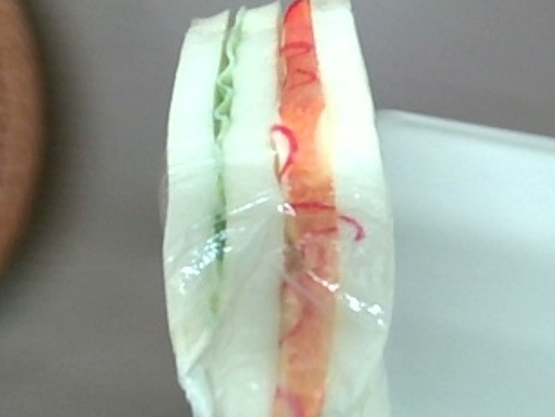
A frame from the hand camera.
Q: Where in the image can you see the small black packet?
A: not in the image
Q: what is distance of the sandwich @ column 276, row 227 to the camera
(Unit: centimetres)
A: 15
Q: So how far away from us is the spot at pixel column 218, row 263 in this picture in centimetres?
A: 15
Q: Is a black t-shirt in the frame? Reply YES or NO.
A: NO
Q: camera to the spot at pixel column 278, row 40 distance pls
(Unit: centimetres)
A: 18
